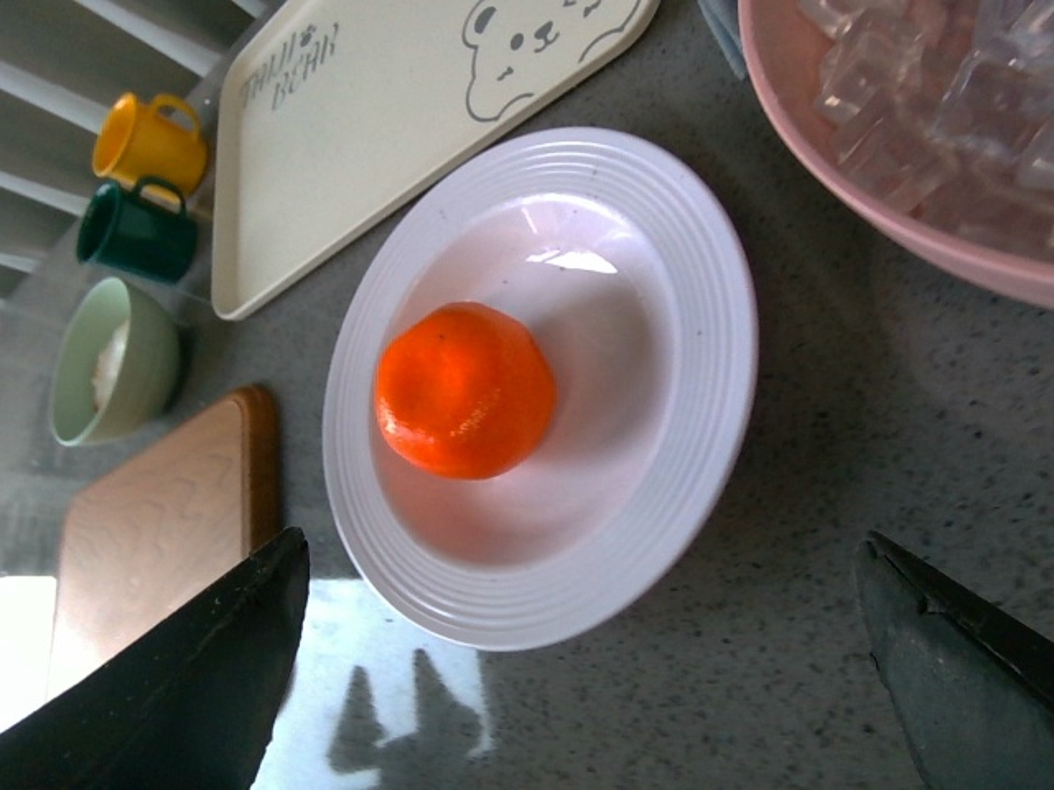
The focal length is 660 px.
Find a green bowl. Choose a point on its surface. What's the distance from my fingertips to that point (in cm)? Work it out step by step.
Where the fingertips would meet: at (578, 550), depth: about 10.0 cm
Green bowl: at (144, 382), depth: about 47.8 cm
Forward = object depth - fingertip depth = 47.8 - 10.0 = 37.8 cm
Right of the fingertips: about -28.9 cm
Down from the fingertips: about -3.7 cm
Distance = sqrt(forward^2 + right^2 + down^2) = sqrt(37.8^2 + (-28.9)^2 + (-3.7)^2) = 47.7 cm
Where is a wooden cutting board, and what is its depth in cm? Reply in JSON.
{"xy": [155, 530], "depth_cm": 46.3}
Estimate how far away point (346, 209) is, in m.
0.426
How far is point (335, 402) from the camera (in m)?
0.333
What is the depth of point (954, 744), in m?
0.080
